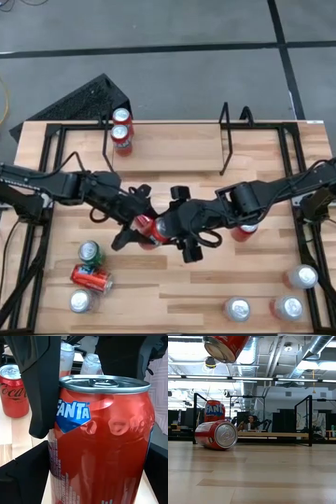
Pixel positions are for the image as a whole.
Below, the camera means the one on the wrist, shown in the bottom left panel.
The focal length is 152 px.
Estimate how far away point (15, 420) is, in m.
0.39
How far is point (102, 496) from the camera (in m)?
0.08
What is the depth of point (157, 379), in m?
2.11
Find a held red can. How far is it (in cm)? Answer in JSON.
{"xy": [101, 439], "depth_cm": 7.3}
